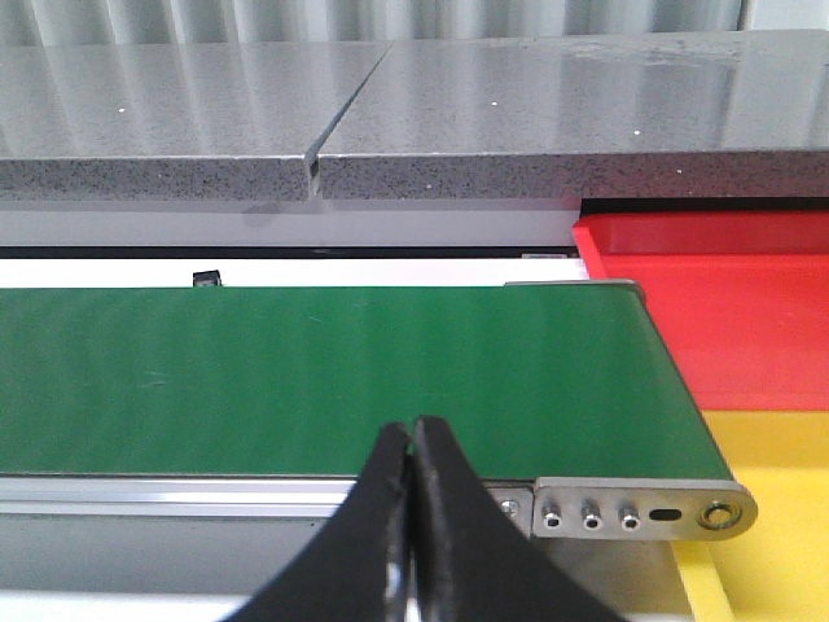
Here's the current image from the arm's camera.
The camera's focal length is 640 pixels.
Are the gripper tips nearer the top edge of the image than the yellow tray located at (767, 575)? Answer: yes
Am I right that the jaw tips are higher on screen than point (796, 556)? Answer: yes
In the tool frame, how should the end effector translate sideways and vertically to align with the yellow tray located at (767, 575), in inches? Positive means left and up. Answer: [-5.9, -5.5]
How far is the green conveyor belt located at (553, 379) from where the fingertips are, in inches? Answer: 7.5
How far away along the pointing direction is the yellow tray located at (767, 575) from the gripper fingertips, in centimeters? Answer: 12.0
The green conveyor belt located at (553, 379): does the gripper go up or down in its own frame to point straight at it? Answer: down
